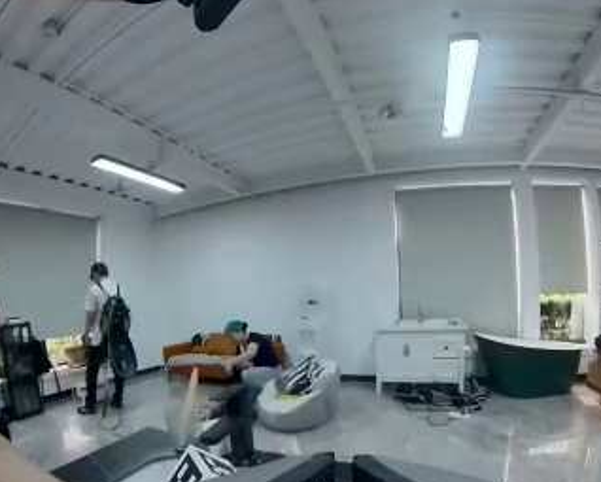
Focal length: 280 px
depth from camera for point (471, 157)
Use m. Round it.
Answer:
3.1 m
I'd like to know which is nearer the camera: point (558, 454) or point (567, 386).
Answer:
Point (558, 454)
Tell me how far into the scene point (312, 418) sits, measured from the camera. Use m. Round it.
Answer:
2.1 m
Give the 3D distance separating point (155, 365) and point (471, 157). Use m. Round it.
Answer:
5.6 m
